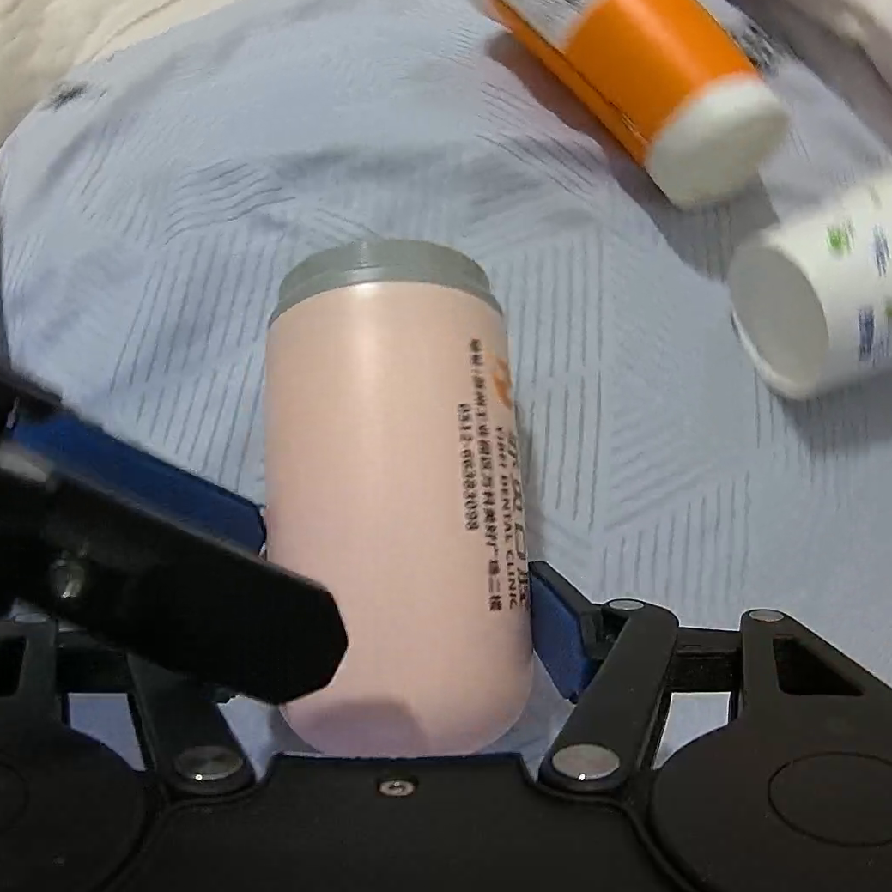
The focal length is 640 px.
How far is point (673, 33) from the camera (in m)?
0.174
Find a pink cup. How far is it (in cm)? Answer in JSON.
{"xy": [395, 489], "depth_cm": 11.7}
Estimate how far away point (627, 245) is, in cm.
21.6
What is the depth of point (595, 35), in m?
0.189
